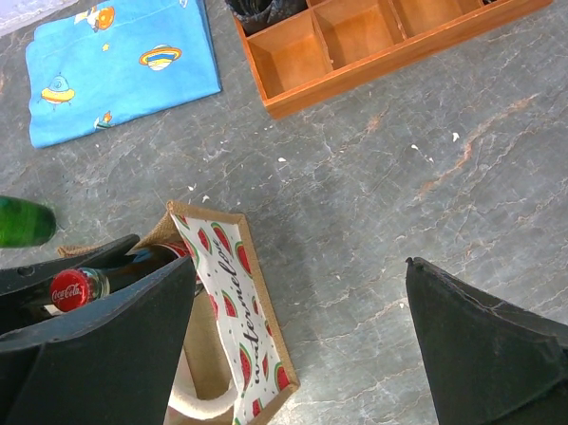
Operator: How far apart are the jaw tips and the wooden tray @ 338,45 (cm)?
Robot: 39.5 centimeters
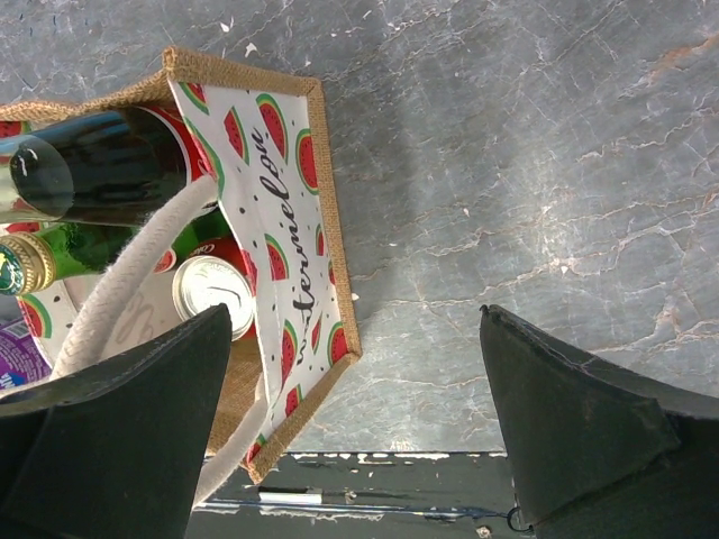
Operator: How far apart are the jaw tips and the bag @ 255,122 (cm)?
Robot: 15.2 centimeters
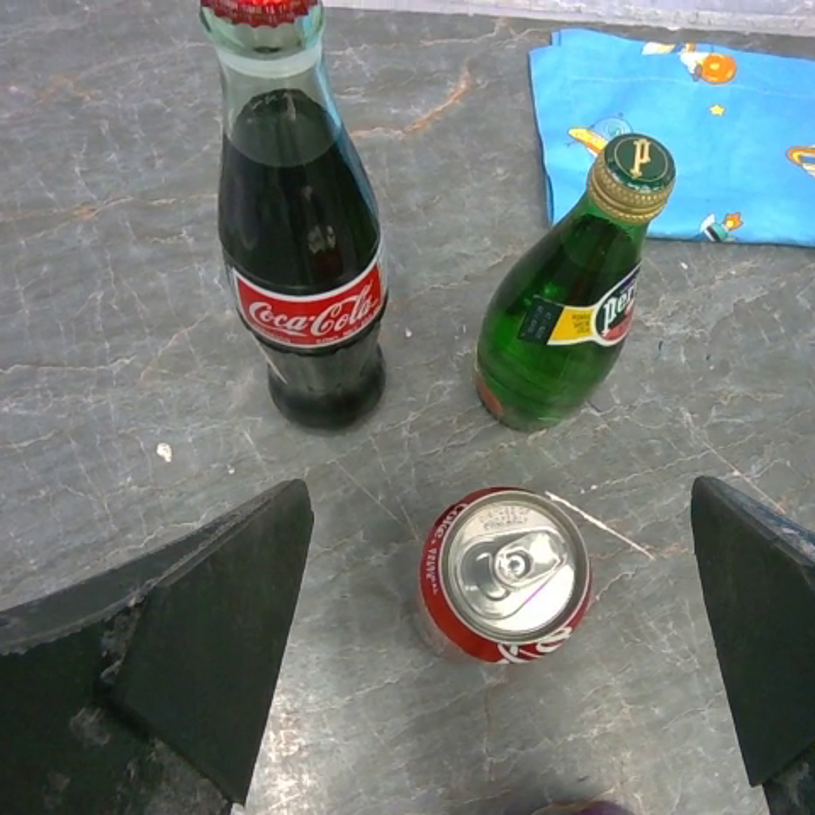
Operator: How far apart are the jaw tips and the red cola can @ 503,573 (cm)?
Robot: 9.1 centimeters
